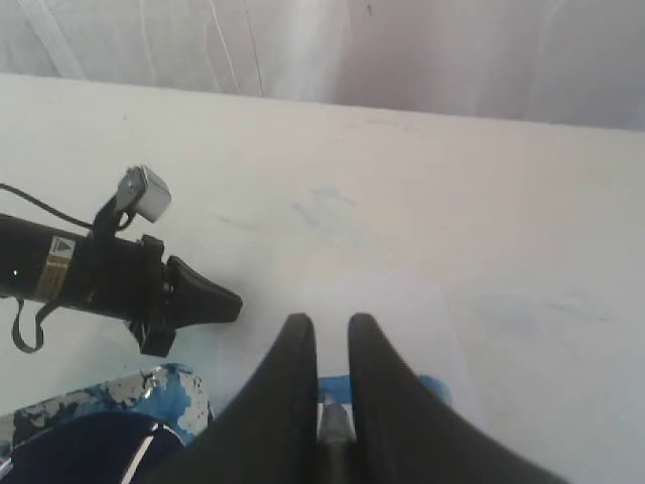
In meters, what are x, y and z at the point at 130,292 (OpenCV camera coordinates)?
(-0.150, 0.057, 0.392)

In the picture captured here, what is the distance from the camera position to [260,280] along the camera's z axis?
1.655 ft

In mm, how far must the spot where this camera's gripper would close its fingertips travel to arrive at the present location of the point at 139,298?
312

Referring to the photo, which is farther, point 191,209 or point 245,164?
point 245,164

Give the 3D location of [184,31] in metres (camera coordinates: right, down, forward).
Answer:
(-0.219, -0.303, 0.804)

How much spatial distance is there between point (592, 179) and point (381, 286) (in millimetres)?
269

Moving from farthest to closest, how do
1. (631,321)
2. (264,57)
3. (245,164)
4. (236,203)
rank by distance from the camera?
1. (264,57)
2. (245,164)
3. (236,203)
4. (631,321)

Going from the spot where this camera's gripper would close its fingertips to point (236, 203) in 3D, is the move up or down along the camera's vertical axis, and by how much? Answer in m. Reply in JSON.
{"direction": "up", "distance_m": 0.054}

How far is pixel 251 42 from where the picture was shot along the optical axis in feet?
2.539

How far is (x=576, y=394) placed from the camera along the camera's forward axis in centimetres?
39.4

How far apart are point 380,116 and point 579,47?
0.256 m

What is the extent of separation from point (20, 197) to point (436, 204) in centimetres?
51.6

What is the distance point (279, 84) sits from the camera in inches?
31.88

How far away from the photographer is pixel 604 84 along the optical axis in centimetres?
64.3

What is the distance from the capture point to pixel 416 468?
6.1 cm

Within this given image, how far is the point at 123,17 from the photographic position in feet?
2.710

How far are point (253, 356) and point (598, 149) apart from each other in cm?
45.1

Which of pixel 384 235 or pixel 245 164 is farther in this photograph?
pixel 245 164

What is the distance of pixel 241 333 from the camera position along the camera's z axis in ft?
1.524

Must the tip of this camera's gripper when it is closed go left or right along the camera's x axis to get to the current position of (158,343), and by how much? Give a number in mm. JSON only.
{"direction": "left", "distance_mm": 119}

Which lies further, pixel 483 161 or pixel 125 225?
pixel 483 161

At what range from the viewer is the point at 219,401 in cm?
42.2

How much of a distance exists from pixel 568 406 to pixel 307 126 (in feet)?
1.465

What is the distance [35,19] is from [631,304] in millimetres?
1001

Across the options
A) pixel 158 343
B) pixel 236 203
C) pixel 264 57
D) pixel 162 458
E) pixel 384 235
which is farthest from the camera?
pixel 264 57

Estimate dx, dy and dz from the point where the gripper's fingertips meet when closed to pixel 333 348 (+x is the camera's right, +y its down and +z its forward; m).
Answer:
(0.009, 0.080, 0.324)

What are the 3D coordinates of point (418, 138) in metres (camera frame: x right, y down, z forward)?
(0.123, -0.104, 0.629)
